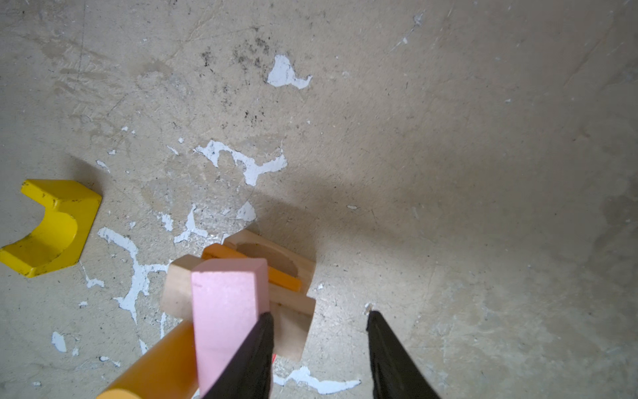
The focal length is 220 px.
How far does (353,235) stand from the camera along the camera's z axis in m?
0.162

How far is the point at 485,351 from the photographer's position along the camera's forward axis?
0.159 meters

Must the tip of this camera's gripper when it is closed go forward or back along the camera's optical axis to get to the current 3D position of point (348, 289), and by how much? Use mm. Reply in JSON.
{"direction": "forward", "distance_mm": 70}

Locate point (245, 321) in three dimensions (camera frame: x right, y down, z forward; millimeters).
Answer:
(-30, 48, 93)

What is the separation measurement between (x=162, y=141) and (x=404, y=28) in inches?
7.46

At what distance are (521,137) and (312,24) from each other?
0.159 metres

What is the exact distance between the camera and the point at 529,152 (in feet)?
0.493

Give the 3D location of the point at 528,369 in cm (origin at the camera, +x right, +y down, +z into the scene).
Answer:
(14.7, 11.2, 15.7)

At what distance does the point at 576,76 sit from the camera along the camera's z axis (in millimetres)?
146

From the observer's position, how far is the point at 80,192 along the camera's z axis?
166 mm

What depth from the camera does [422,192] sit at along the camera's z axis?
15.7 cm

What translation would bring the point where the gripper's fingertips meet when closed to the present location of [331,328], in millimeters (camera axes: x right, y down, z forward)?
(10, 39, 72)

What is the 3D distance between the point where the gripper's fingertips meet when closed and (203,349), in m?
0.049

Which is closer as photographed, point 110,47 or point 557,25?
point 557,25

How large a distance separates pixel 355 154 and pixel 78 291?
24.4 cm

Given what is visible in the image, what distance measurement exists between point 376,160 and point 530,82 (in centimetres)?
11.0

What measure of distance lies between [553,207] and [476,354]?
0.357 feet

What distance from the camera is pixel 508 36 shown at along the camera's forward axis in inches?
5.82

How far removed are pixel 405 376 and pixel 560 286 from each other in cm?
16.6

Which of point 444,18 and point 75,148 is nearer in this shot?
point 444,18

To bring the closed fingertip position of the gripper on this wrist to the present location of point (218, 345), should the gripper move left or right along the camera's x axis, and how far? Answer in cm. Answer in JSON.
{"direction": "left", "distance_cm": 4.1}

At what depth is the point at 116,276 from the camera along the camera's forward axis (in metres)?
0.179

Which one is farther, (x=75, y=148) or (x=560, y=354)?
(x=75, y=148)

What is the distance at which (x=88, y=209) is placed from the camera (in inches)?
6.64

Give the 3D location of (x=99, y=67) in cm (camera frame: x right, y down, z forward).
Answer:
(-16.7, -9.3, 17.1)
